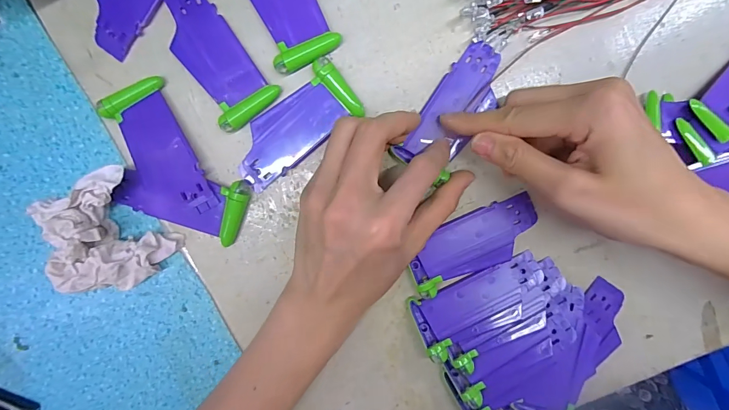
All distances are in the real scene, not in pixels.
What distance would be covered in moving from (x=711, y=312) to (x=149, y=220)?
0.386 metres

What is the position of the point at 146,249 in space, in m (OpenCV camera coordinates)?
(-0.138, 0.028, 0.234)

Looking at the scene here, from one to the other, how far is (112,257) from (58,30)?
151 mm

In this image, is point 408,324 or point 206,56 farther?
point 408,324

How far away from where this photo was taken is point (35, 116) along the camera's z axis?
24.5cm

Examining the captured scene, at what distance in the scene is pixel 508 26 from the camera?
0.232 meters

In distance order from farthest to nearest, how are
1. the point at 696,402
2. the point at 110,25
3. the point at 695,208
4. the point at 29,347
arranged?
the point at 696,402 > the point at 29,347 > the point at 110,25 > the point at 695,208

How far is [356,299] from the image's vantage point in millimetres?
217

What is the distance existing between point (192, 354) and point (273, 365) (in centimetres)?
7.8

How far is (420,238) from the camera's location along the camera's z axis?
0.730 feet

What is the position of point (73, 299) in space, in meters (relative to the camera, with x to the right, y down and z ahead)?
(-0.200, 0.065, 0.256)

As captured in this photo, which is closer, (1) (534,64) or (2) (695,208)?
(2) (695,208)

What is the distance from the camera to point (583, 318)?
0.246 metres

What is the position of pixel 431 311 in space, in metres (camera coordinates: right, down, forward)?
(0.045, 0.072, 0.252)

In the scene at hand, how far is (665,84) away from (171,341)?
37.0 centimetres

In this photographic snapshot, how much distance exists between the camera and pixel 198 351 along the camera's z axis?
0.857 feet

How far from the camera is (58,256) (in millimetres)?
223

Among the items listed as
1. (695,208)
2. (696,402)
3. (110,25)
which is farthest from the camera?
(696,402)

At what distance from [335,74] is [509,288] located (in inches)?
7.08

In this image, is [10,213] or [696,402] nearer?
[10,213]

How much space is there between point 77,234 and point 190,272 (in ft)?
0.222

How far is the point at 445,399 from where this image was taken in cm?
26.5

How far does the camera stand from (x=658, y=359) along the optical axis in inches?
10.10
